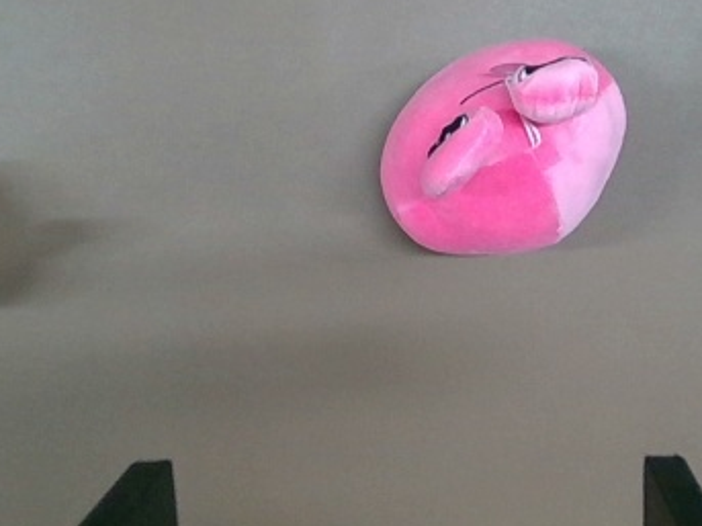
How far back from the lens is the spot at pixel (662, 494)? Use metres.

Roughly 0.134 m

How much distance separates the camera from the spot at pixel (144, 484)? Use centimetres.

Roughly 14.9 cm

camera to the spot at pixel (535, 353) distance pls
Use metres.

Roughly 0.675 m

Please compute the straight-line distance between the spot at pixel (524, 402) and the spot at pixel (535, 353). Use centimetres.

Roughly 4.4 cm

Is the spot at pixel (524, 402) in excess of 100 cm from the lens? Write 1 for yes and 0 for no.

0

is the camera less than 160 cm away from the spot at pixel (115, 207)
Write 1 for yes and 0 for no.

1

